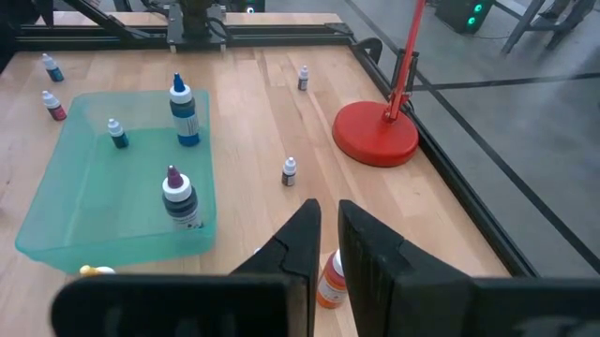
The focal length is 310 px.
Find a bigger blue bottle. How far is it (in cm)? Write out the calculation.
Pixel: (182, 98)
Edges: (172, 111), (194, 107)
Size in the image = √((194 − 172)² + (111 − 107)²) = 22 px
Real size ≈ 3.1 cm
Depth = focal length × real size ÷ size in the image = 310 × 3.1 ÷ 22 = 43.7 cm
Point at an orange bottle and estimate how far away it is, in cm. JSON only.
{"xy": [332, 291], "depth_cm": 31.2}
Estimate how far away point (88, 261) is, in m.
0.31
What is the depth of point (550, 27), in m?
3.19
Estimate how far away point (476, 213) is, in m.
0.43
